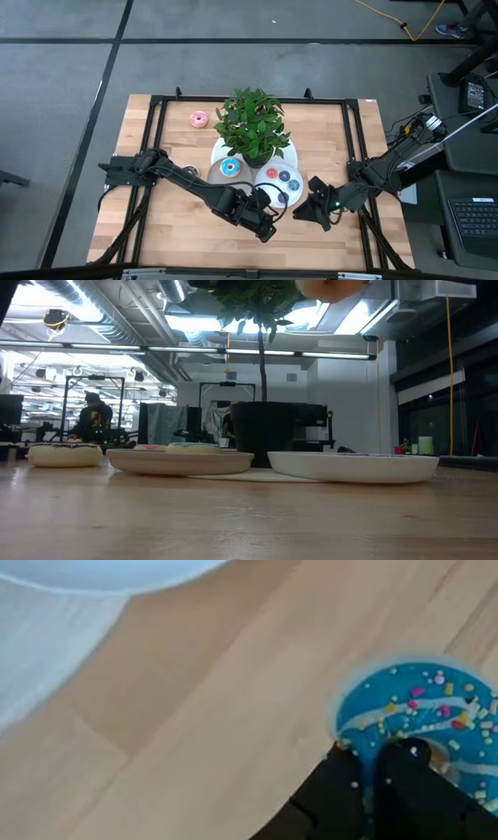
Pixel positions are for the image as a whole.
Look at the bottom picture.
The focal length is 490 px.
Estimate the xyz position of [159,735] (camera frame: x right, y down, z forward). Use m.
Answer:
(-0.042, 0.017, 0.244)

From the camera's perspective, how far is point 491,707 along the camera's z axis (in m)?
0.095

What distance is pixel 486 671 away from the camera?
0.902ft

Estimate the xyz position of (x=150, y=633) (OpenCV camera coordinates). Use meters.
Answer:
(-0.047, -0.032, 0.242)

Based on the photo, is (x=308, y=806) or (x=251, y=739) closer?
(x=308, y=806)

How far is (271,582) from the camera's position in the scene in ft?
0.826

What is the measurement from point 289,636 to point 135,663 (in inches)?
3.06

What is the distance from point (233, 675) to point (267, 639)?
1.00 inches

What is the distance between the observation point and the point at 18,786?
0.234 m

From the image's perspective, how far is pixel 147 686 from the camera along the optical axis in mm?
242

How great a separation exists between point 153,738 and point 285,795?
0.238 feet

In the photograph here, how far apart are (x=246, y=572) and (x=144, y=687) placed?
0.251 ft

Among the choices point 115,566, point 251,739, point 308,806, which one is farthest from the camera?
point 251,739

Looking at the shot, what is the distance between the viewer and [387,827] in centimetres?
7.6

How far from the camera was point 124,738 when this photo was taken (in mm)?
241

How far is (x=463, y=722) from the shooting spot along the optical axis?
0.312 ft

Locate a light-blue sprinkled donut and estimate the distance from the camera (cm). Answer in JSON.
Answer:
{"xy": [450, 724], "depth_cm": 9.5}

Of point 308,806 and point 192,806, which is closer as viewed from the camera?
point 308,806
